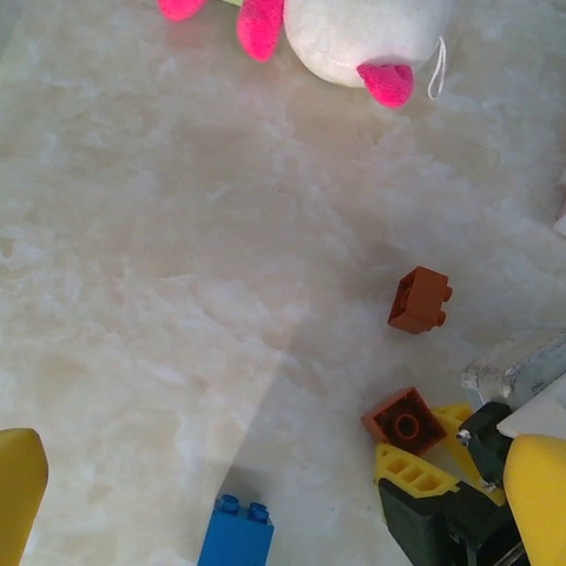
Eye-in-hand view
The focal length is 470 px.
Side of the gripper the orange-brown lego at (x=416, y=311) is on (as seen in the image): right
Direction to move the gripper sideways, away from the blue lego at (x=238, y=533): right.
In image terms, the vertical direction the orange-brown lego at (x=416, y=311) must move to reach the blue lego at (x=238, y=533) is down.
